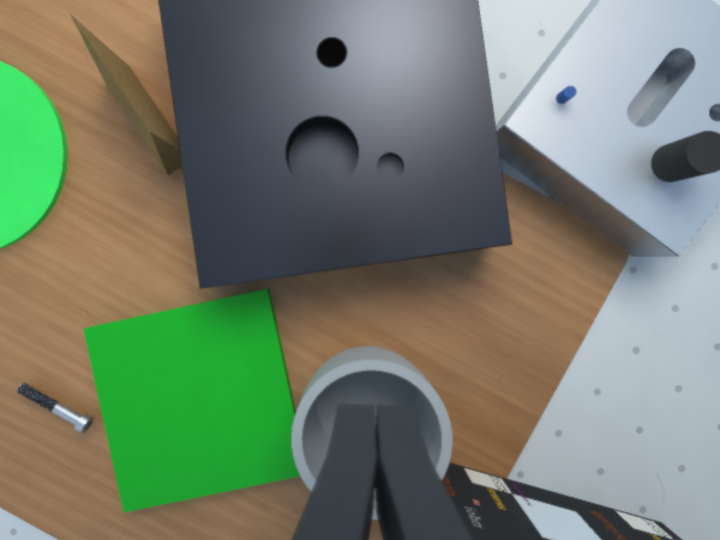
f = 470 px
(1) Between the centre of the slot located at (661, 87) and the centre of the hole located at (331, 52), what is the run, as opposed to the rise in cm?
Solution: 14
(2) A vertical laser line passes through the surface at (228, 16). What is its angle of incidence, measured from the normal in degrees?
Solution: 0
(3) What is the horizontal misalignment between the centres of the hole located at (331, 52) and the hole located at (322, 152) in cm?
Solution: 4
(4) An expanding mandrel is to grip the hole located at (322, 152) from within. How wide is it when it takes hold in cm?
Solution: 3
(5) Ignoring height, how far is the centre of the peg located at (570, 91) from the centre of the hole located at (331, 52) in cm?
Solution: 10
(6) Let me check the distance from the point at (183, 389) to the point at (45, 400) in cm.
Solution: 7
